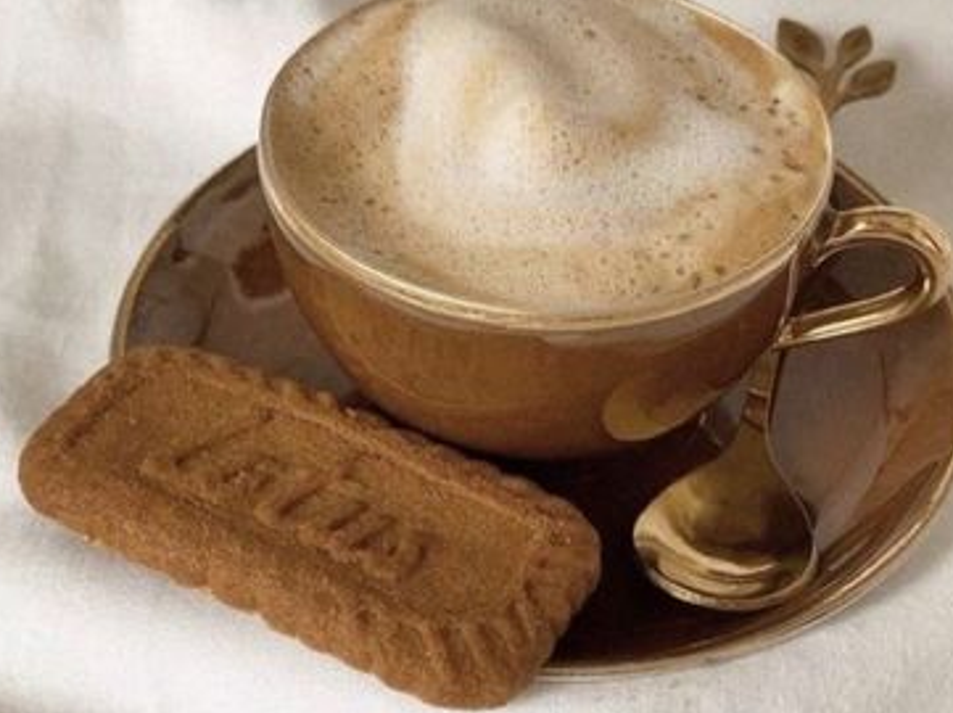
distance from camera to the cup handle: 17 inches
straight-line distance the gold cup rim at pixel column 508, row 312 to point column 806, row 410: 3 inches
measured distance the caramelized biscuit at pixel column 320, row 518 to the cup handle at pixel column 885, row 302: 4 inches
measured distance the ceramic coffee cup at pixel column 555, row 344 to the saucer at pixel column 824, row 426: 3 inches
